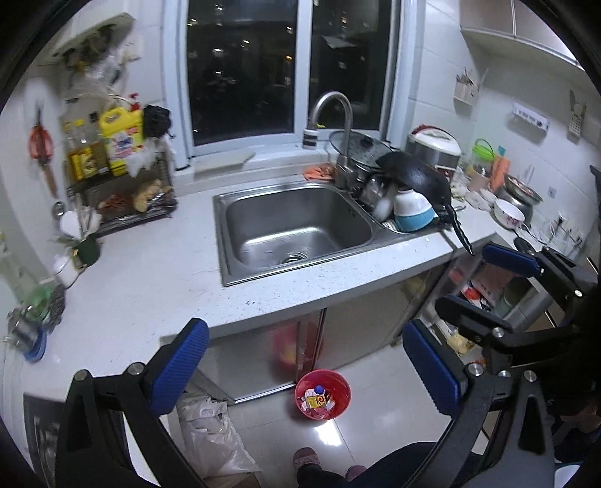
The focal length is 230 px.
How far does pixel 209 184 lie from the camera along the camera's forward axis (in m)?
0.757

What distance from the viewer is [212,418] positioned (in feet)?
2.107

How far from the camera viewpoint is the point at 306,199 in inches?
32.44

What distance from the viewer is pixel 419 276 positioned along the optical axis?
65.7 centimetres

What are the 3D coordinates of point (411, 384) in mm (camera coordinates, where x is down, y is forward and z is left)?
(696, 951, -563)

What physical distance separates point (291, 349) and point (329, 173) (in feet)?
2.062

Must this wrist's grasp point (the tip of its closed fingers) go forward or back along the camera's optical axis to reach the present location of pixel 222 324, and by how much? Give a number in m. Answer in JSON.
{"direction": "forward", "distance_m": 0.259}

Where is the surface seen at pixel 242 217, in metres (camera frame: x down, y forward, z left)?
(-0.117, 0.765, 0.213)

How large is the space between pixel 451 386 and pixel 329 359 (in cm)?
86.5

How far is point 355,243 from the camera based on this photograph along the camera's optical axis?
2.412ft

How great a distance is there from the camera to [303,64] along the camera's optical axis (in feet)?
2.179

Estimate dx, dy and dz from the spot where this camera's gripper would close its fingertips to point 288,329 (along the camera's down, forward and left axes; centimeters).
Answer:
(15.2, 39.2, 3.6)

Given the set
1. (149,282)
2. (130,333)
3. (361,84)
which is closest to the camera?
(130,333)

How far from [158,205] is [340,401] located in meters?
1.009

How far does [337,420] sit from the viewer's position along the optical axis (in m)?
0.830

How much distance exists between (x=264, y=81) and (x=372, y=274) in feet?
2.524

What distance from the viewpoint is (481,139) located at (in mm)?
1012

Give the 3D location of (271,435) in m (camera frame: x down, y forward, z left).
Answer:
(0.816, 0.766, 0.142)

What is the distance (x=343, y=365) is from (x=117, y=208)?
3.926 feet

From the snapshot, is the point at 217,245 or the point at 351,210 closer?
the point at 217,245

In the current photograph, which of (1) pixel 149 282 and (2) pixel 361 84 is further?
(2) pixel 361 84

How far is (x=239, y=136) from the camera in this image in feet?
2.585

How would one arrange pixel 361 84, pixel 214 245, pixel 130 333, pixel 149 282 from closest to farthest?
1. pixel 130 333
2. pixel 149 282
3. pixel 214 245
4. pixel 361 84

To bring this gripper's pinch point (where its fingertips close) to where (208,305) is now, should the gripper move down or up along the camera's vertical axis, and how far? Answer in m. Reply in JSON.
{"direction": "down", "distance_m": 0.072}

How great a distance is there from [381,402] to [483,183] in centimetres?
119.5

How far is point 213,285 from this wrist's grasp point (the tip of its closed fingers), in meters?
0.376

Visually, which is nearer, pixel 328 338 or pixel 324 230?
pixel 328 338
